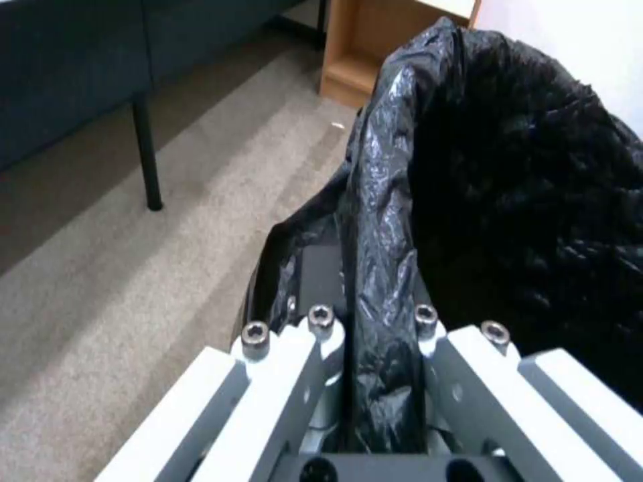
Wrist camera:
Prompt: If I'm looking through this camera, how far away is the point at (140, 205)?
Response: Around 63.2 centimeters.

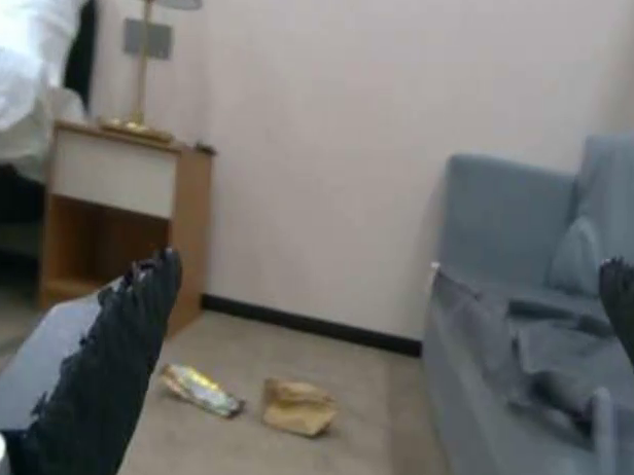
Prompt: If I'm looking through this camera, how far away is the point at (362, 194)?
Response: Around 185.2 centimeters.

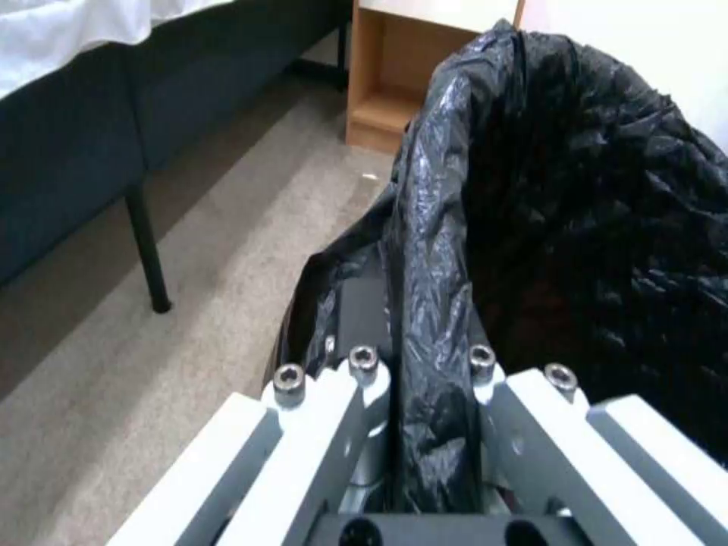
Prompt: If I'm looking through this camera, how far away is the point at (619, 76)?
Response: Around 15.8 centimeters.

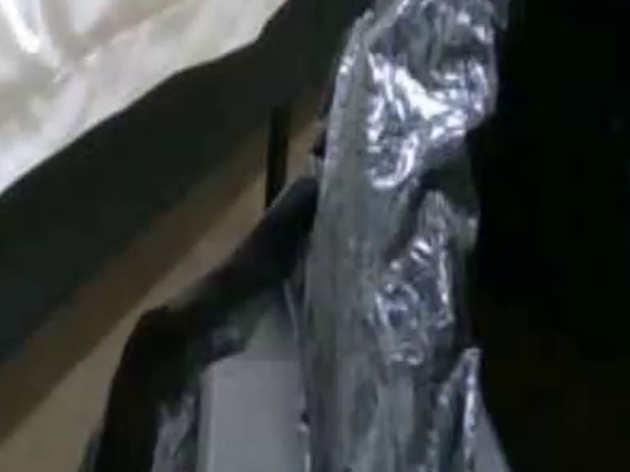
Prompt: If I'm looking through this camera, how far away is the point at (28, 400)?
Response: Around 74.2 centimeters.

